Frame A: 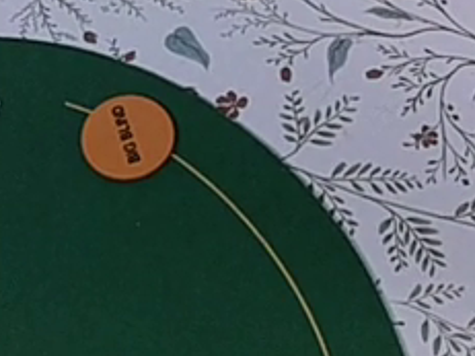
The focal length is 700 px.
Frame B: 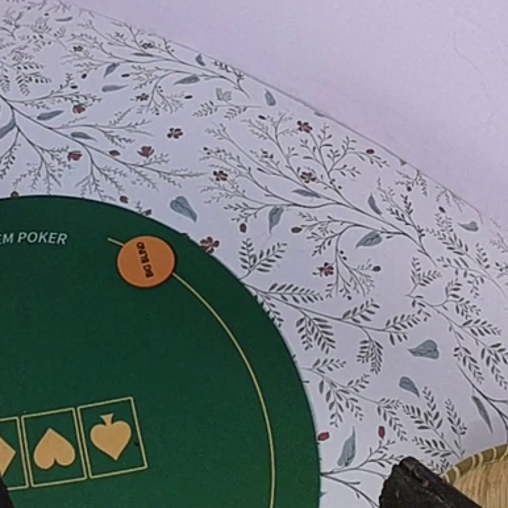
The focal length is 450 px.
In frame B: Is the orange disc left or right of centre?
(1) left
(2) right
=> 1
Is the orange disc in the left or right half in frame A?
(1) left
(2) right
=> 1
